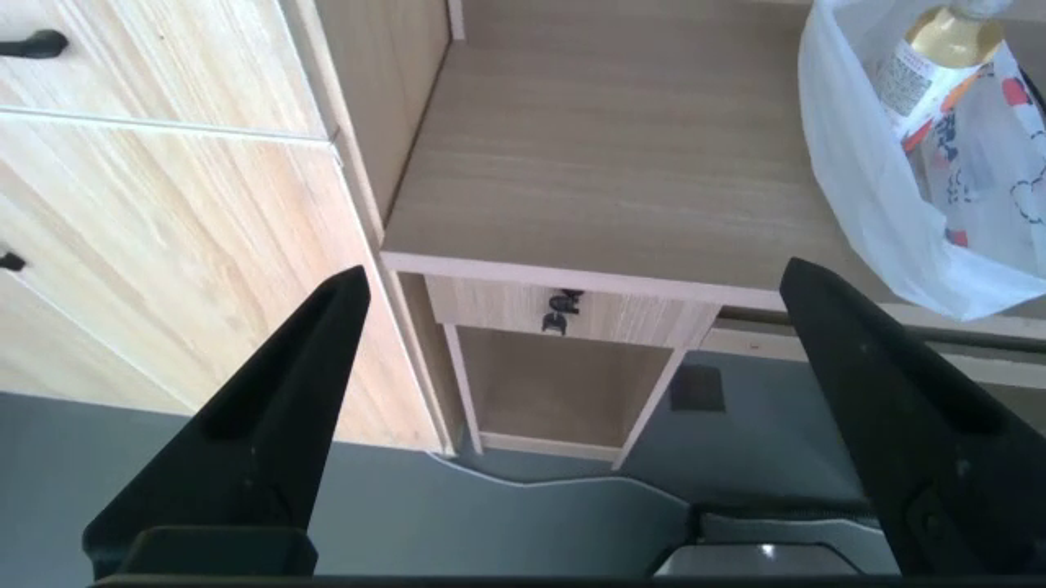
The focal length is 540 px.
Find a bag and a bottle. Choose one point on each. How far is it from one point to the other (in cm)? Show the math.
Bag: at (953, 250), depth: about 38.4 cm
Bottle: at (953, 40), depth: about 43.0 cm
Gap across the image: about 17.8 cm
Depth gap = 43.0 - 38.4 = 4.6 cm
Straight-line distance = sqrt(gap across the image^2 + depth gap^2) = sqrt(17.8^2 + 4.6^2) = 18.4 cm
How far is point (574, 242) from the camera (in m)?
0.482
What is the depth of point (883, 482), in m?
0.094
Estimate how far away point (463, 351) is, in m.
0.711
